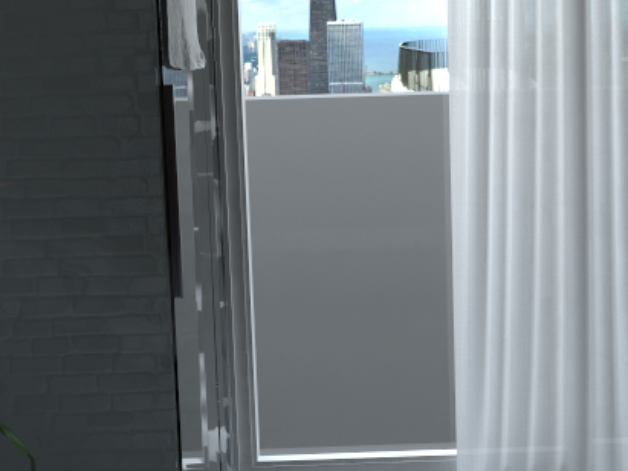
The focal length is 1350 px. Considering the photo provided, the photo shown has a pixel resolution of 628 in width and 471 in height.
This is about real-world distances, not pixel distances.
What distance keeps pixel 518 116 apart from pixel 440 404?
0.91m

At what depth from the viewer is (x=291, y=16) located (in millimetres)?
3936

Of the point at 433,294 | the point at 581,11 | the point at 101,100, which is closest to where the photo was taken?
the point at 101,100

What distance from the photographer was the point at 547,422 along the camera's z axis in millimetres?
3942

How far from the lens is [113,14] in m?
2.70

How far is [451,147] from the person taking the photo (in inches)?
151

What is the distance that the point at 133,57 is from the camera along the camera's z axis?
2714 mm

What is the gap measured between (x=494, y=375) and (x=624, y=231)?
0.56 m

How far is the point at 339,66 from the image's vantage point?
395 cm

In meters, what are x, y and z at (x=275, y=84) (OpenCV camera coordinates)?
(-0.11, -0.44, 3.96)

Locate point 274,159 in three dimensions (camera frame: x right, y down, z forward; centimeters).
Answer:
(-12, -22, 400)

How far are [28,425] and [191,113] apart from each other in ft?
2.81

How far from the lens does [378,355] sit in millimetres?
4069

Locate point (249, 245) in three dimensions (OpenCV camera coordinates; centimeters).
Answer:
(-19, 3, 403)

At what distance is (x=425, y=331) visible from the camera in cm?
405

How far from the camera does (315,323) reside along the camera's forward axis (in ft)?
13.3

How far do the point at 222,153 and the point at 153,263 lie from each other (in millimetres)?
1185

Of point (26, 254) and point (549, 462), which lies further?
point (549, 462)

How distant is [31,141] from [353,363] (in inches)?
63.2

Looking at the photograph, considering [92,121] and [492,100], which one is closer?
[92,121]

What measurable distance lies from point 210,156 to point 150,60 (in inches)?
38.1

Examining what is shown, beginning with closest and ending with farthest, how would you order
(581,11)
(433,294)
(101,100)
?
(101,100)
(581,11)
(433,294)

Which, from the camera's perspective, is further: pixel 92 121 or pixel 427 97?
pixel 427 97
